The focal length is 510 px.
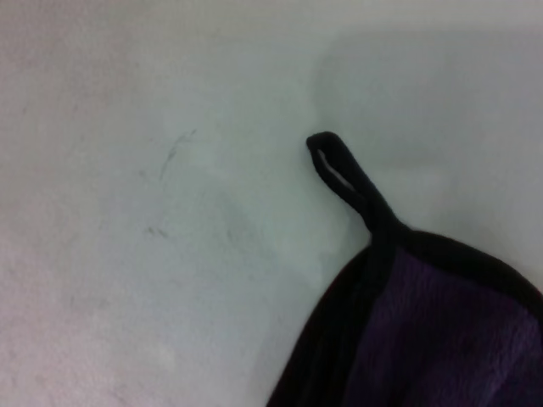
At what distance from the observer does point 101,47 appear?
0.171 meters

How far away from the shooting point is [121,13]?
173 mm

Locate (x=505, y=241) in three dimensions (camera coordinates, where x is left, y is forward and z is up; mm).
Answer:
(-81, 184, -13)

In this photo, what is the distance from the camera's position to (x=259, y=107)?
0.579ft

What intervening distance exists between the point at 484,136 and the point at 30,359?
6.69 inches

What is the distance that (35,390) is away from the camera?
0.162 meters

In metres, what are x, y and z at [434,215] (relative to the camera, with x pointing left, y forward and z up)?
(-0.055, 0.181, -0.004)

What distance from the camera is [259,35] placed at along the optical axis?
17.8 centimetres

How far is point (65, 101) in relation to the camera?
0.169 m

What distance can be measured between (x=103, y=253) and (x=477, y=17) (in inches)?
6.12

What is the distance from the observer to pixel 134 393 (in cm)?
16.5

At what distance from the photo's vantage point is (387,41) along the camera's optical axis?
18.4 centimetres

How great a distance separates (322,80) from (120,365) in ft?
0.382

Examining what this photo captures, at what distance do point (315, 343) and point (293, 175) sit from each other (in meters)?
0.057

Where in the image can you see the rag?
(433, 331)
